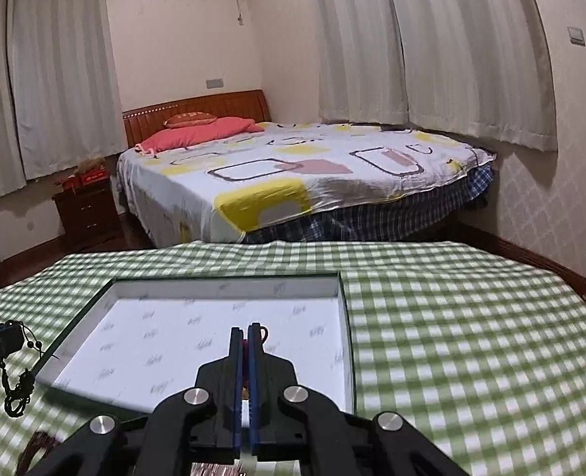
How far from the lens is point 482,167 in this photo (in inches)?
47.59

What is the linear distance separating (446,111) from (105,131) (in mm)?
2408

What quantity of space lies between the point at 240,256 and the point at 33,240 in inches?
98.00

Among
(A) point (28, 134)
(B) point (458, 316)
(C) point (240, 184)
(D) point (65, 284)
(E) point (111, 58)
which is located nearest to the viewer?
(B) point (458, 316)

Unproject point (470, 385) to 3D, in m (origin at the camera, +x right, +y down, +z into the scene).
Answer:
(0.180, 0.135, 0.232)

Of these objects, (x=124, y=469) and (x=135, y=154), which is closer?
(x=124, y=469)

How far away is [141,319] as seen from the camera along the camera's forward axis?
0.35 metres

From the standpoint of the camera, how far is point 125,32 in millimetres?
1896

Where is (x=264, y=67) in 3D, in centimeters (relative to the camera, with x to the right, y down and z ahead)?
(-22.1, -171.4, 267.2)

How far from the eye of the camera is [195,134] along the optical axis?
2044 millimetres

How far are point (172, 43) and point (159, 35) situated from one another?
0.15m

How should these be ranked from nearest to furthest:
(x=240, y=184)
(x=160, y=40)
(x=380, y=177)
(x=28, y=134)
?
(x=240, y=184), (x=380, y=177), (x=28, y=134), (x=160, y=40)

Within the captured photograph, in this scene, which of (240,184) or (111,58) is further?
(111,58)

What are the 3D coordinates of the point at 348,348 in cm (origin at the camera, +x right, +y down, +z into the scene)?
(5.4, 10.1, 26.6)

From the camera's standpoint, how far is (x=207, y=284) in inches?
15.18

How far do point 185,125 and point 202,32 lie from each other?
112.3 cm

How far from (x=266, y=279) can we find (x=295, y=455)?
31.9cm

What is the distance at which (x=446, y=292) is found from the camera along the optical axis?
372 mm

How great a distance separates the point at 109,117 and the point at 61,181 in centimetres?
64.5

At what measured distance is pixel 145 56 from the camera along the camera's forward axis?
2092 millimetres

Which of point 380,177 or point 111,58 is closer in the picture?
point 380,177

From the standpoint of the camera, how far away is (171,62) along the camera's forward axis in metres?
2.25

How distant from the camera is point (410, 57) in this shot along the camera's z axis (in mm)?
1432
